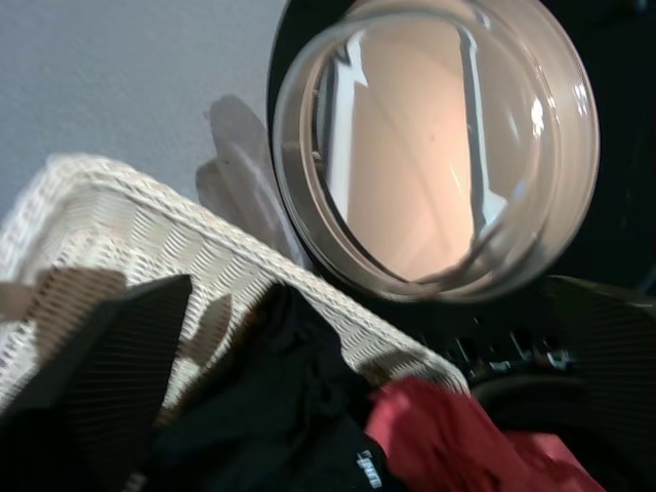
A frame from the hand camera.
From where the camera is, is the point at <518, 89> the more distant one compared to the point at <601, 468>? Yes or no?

no

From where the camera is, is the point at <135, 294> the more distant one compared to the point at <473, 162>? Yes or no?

no

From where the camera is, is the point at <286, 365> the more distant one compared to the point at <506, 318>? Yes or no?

no

